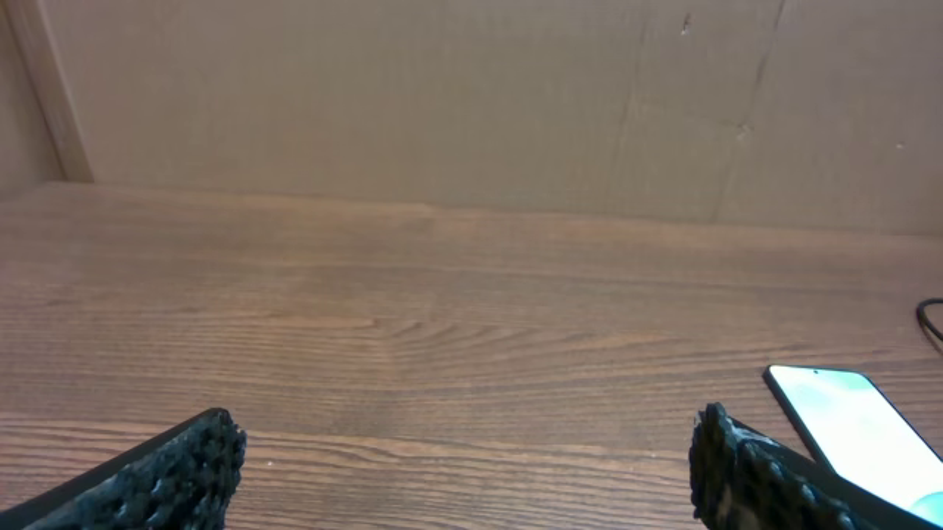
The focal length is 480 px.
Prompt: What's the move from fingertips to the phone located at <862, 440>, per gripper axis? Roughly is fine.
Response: right: 0.25 m, down: 0.17 m, forward: 0.16 m

